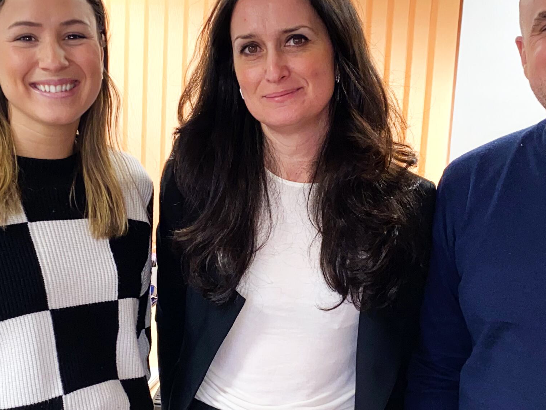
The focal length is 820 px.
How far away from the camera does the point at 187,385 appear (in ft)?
4.48

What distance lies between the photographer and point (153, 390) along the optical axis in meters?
2.29

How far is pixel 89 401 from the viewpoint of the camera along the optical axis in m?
1.27

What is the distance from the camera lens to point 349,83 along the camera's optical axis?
1499 mm

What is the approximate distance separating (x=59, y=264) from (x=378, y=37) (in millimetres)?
2788

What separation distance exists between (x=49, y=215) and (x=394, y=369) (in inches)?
24.0

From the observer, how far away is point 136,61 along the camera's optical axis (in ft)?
12.8

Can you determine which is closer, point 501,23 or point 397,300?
point 397,300

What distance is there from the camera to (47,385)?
1230 mm

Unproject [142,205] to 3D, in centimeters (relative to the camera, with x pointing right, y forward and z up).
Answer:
(-23, 148, 0)

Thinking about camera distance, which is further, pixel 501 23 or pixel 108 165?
pixel 501 23

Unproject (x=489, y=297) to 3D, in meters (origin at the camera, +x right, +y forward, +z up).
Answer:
(0.33, 1.23, -0.14)

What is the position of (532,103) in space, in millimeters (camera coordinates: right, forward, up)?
(1115, 3553, 431)

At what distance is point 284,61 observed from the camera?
1.41 metres

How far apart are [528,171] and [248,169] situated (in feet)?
1.61

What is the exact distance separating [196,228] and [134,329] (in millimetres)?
203

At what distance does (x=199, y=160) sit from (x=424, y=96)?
2480 mm

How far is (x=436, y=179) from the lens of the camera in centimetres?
411

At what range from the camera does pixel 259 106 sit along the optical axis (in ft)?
4.61

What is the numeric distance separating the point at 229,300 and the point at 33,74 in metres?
0.48
